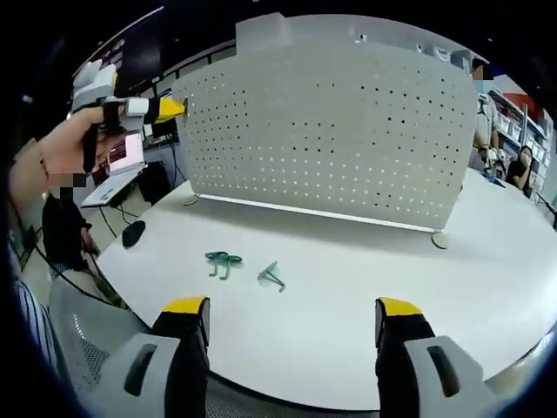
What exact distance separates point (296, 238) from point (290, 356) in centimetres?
22.6

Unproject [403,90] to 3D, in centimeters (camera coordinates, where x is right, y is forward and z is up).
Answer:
(19.5, 21.6, 21.2)

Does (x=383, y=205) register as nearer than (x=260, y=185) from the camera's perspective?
Yes

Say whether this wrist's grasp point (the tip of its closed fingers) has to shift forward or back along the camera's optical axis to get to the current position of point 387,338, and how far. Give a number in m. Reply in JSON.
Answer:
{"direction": "back", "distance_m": 0.064}

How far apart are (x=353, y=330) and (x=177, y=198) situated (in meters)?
0.616

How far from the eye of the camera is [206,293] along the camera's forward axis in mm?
260

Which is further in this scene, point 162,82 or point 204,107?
point 162,82

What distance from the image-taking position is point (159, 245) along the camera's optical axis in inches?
13.99

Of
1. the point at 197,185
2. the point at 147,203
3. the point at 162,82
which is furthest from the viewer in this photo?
the point at 162,82

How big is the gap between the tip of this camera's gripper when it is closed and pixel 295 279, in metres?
0.162

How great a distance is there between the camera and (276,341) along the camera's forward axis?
0.651 ft

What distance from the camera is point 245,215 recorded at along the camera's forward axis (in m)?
0.439

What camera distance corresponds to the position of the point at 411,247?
31.5 centimetres

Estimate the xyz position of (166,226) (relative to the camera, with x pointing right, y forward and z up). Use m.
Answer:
(-0.330, 0.414, -0.034)

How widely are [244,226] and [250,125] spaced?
0.728ft

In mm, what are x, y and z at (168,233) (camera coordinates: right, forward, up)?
(-305, 389, -50)

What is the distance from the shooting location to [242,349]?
0.187 m

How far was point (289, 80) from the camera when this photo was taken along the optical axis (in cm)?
27.4

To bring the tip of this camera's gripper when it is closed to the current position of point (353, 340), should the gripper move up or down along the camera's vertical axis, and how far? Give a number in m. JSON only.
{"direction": "down", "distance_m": 0.111}

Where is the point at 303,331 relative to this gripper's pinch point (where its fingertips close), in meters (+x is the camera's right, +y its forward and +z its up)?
(0.007, 0.082, -0.101)

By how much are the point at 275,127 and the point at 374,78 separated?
0.703 feet

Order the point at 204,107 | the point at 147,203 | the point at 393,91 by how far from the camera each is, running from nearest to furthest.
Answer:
the point at 393,91 → the point at 204,107 → the point at 147,203

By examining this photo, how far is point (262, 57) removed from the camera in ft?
0.839

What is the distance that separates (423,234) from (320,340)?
0.326 metres

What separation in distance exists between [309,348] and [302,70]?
1.425 ft

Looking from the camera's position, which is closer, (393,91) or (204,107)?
(393,91)

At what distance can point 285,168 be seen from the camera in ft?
1.263
